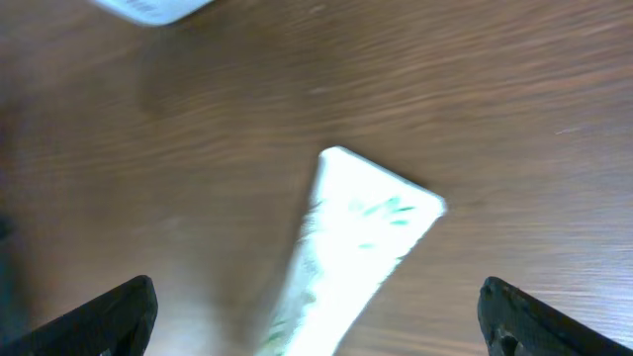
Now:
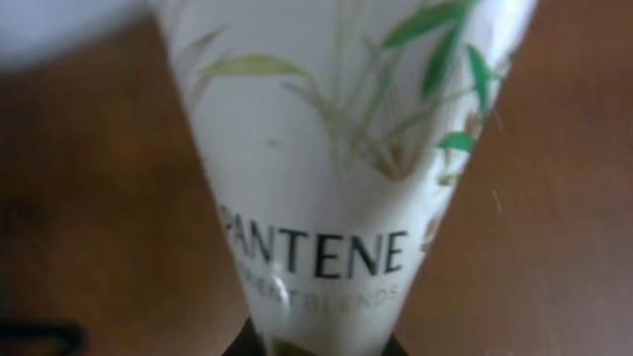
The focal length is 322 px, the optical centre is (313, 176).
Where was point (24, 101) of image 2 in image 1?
out of view
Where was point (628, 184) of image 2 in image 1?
[423, 75]
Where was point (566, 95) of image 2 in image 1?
out of view
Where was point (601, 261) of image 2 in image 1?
[400, 148]
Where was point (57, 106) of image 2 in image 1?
out of view
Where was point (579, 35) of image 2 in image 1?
out of view
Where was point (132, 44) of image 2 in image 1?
out of view
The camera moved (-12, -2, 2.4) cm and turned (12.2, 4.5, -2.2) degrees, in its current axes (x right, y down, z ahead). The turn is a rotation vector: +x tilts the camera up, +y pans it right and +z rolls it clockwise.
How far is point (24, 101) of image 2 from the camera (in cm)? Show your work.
In image 1: out of view, so can't triangulate
Estimated depth ≈ 35.8 cm
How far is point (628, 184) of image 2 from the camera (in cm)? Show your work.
In image 1: (423, 75)
Lens distortion: small
With the camera's turn undone = (423, 75) rotated by (-12.2, -4.5, 2.2) degrees = (394, 152)
Shift in x = 394 - 628 = -234 px
Pixels from centre = 394 - 313 = 81 px
Depth = (focal length * move right - pixels from centre * move ahead) / shift = (322 * (-12) - 81 * 2.4) / (-234) = (-3864 - 194.4) / (-234) = -4058.4 / (-234) = 17.3 cm
